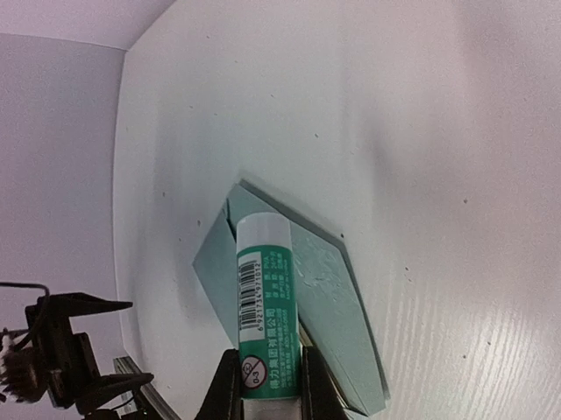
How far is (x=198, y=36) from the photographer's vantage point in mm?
342

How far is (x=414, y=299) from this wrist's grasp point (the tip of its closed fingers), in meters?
0.110

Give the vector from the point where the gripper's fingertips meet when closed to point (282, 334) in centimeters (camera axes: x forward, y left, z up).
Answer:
(-1.1, -0.3, 1.6)

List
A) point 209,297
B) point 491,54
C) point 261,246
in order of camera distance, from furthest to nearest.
point 209,297
point 491,54
point 261,246

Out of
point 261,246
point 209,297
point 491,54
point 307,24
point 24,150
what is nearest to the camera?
point 261,246

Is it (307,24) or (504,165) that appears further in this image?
(307,24)

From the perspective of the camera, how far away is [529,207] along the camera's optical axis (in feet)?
0.381

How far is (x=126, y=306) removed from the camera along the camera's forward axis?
252 mm

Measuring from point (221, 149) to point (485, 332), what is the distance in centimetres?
27.5

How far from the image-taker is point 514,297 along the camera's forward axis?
12.1cm

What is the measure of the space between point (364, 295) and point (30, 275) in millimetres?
640

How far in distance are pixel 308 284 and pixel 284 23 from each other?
0.738 ft

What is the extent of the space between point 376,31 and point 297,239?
0.163 metres

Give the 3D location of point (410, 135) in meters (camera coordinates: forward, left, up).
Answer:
(0.164, -0.081, 0.045)

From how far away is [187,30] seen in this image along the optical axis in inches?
14.47

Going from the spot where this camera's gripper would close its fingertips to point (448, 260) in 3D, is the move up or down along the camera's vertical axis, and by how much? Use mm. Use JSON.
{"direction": "up", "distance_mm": 24}

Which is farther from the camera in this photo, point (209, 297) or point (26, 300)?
point (26, 300)

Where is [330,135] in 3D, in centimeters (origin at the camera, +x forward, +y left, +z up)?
(20.6, -4.0, 5.3)

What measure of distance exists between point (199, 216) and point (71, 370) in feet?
0.717

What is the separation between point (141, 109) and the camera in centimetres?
48.1

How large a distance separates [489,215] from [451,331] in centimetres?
7.0

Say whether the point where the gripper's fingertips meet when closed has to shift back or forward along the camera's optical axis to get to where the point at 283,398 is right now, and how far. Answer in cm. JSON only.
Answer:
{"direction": "back", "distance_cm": 1.7}

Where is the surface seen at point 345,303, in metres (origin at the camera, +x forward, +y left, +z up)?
(0.199, -0.050, -0.064)

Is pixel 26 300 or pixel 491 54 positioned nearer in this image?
pixel 491 54

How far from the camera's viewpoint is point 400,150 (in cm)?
17.0

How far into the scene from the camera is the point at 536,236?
113 mm

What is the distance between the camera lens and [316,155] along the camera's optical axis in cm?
21.6
